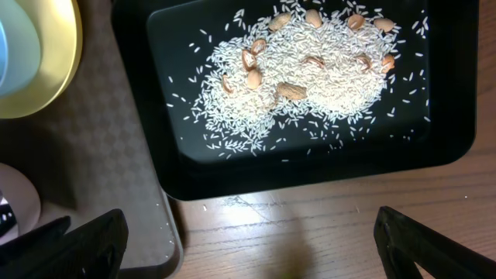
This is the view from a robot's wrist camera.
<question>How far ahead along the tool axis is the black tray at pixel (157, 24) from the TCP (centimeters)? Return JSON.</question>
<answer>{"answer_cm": 18.6}</answer>
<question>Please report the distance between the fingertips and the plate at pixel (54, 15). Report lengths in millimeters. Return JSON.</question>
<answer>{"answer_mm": 274}</answer>
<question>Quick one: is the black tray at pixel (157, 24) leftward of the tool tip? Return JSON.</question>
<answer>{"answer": true}</answer>
